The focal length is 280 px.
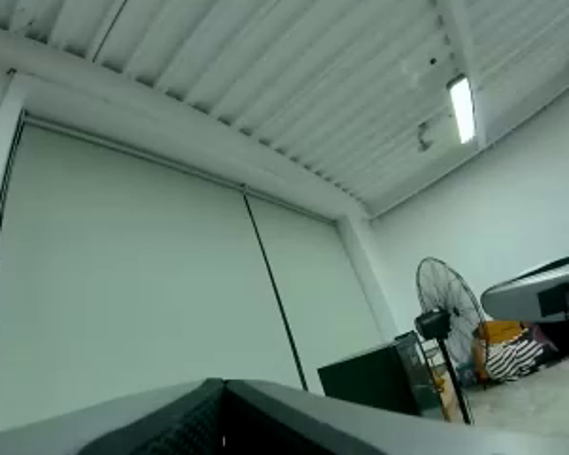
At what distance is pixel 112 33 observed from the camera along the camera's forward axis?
125.1 cm

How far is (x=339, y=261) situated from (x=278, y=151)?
4.419ft

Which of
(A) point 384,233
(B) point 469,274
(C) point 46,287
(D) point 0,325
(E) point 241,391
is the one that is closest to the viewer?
(E) point 241,391

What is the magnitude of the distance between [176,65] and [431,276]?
207.2 cm

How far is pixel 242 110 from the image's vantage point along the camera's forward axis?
211.8 centimetres

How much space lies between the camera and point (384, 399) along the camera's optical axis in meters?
1.058

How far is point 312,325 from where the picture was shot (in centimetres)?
215.3

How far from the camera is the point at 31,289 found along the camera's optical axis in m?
0.802

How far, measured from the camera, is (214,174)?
214.5 centimetres

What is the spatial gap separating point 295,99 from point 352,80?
1.626ft

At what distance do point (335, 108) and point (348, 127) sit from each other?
31.7cm

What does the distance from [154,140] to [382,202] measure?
329.1 centimetres

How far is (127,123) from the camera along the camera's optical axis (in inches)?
58.12

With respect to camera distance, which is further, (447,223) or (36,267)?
(447,223)

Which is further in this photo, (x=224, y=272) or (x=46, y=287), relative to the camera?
(x=224, y=272)

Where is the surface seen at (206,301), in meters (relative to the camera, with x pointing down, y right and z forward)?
(0.407, -0.416, 1.488)

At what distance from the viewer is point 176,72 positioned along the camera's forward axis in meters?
1.656

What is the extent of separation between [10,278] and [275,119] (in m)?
2.123

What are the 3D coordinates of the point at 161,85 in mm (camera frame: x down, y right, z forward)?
(-952, -764, 1657)

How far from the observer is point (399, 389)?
3.398ft

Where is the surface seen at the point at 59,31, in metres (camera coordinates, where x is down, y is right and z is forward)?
(-1.114, -1.138, 1.072)

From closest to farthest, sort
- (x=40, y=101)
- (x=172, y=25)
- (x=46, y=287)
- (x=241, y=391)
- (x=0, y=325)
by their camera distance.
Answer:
(x=241, y=391), (x=0, y=325), (x=46, y=287), (x=40, y=101), (x=172, y=25)

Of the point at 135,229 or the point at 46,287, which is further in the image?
the point at 135,229
